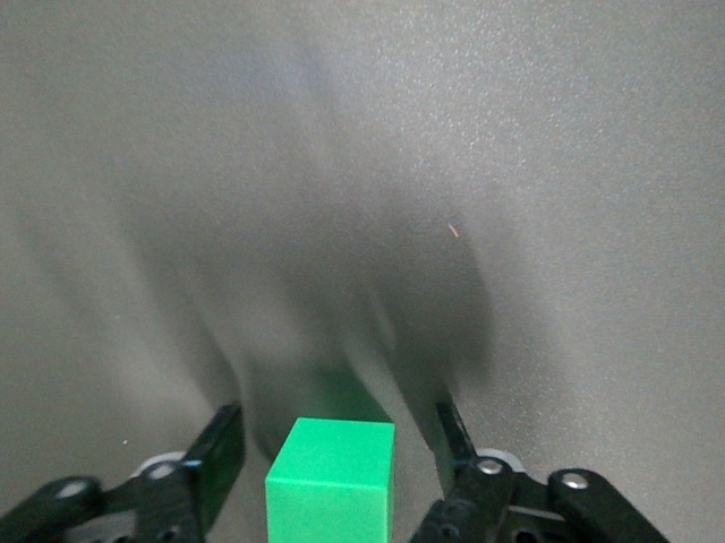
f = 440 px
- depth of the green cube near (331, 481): 121 mm.
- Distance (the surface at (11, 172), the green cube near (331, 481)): 147 mm.
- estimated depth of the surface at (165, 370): 156 mm.
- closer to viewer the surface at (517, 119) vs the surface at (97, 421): The surface at (517, 119).
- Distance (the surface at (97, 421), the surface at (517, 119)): 179 mm.
